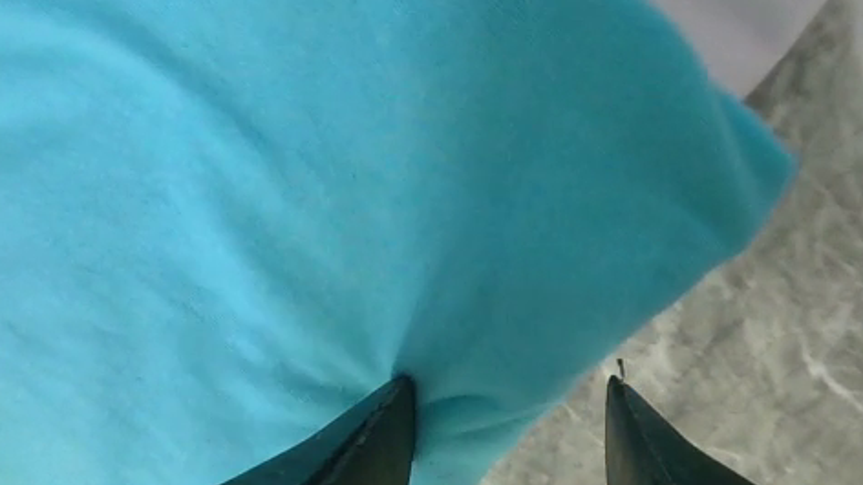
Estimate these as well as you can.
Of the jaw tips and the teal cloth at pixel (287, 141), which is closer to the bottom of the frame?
The jaw tips.
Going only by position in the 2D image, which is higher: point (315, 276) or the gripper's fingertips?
Point (315, 276).
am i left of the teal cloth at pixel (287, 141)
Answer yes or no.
No.
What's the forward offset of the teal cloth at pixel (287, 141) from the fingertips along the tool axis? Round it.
2 cm.
